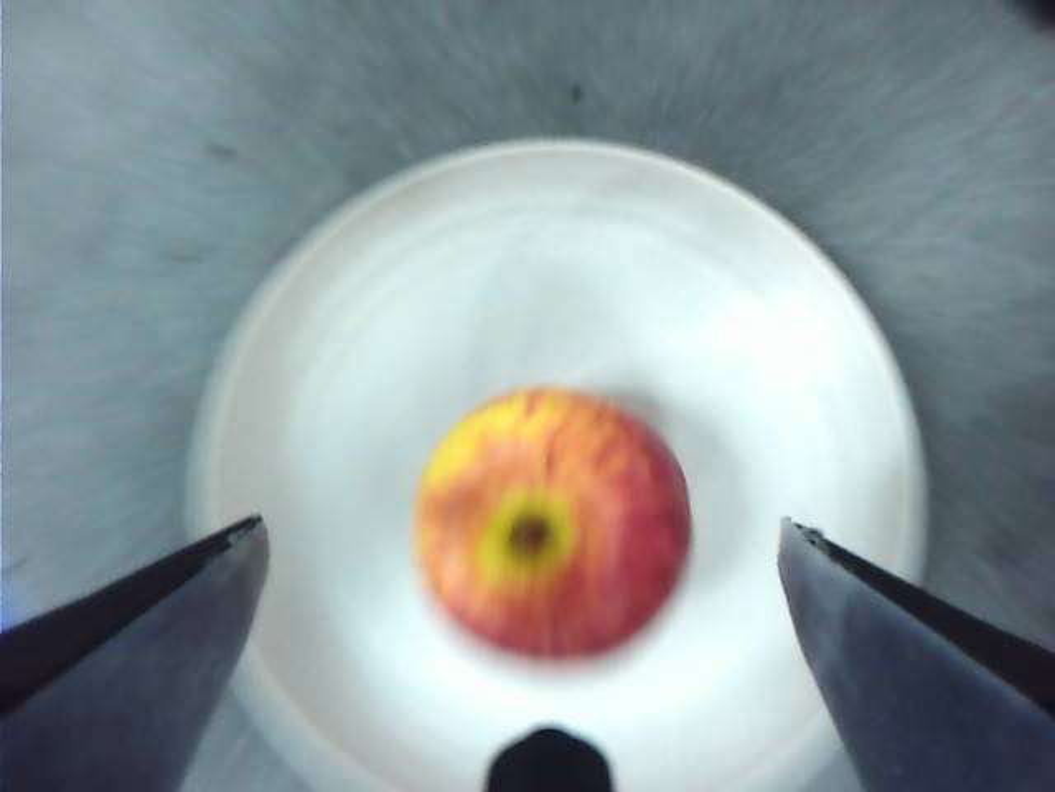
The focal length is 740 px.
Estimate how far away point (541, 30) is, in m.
0.243
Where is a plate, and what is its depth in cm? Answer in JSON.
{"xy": [709, 297], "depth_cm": 22.6}
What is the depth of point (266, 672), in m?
0.094
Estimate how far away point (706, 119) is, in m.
0.236
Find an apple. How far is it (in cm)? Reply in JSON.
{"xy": [553, 520], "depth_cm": 16.6}
